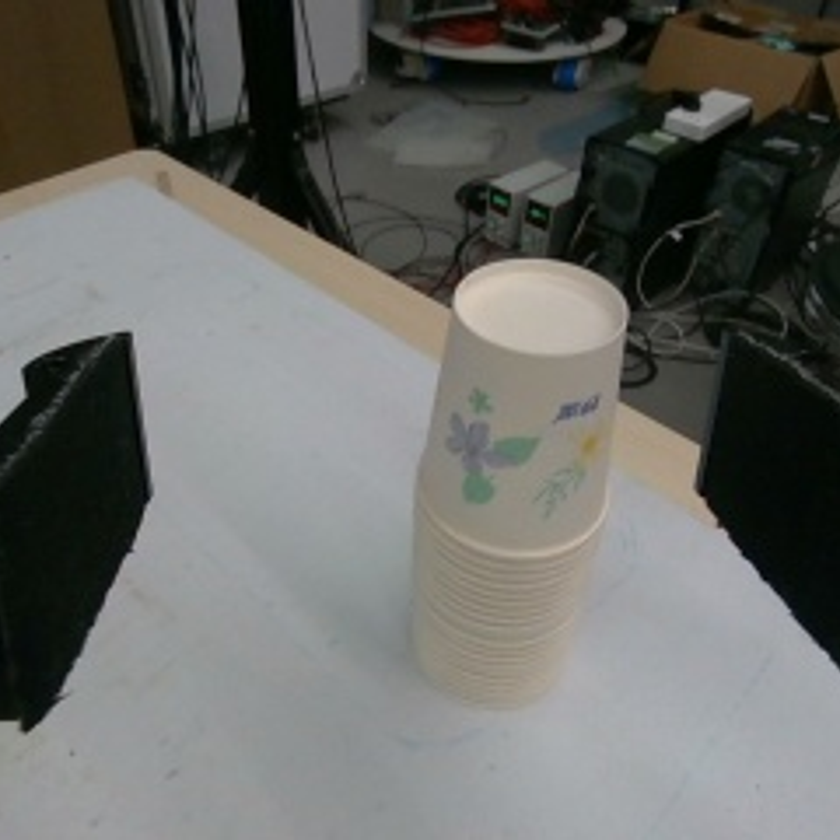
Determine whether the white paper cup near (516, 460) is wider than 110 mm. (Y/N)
N
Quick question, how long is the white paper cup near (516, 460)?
96 mm
